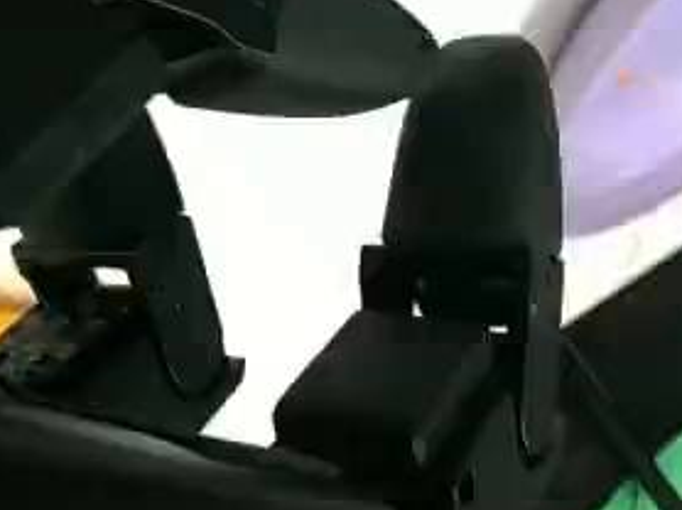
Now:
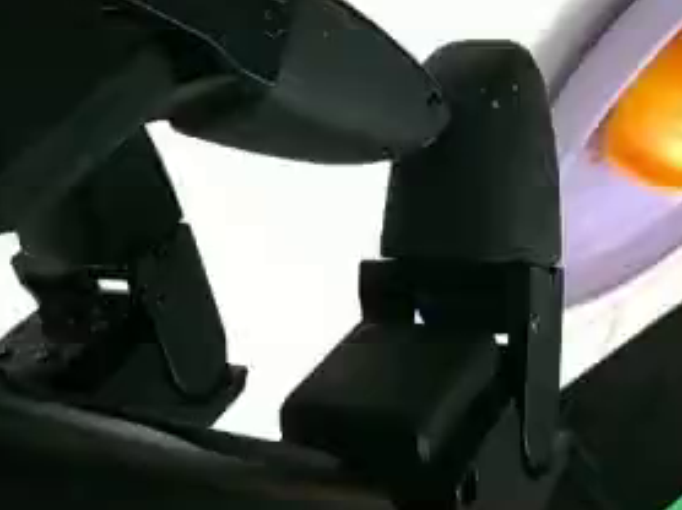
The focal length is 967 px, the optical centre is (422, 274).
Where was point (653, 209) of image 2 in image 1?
[680, 134]
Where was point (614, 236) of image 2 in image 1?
[638, 162]
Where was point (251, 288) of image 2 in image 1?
[266, 203]
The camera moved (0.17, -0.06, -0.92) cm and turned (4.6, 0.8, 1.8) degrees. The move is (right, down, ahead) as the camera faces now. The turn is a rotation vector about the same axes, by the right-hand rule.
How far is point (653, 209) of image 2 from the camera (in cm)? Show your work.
Match in image 1: (680, 134)
Lens distortion: small
Corrected for the turn = (680, 134) rotated by (-4.6, -0.8, -1.8) degrees = (660, 205)
Parallax in x = 660 - 653 = 7 px, too small to triangulate
Depth: about 42.2 cm
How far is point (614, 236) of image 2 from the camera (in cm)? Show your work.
Match in image 1: (638, 162)
Lens distortion: small
Corrected for the turn = (638, 162) rotated by (-4.6, -0.8, -1.8) degrees = (620, 234)
Parallax in x = 620 - 614 = 6 px, too small to triangulate
Depth: about 41.6 cm
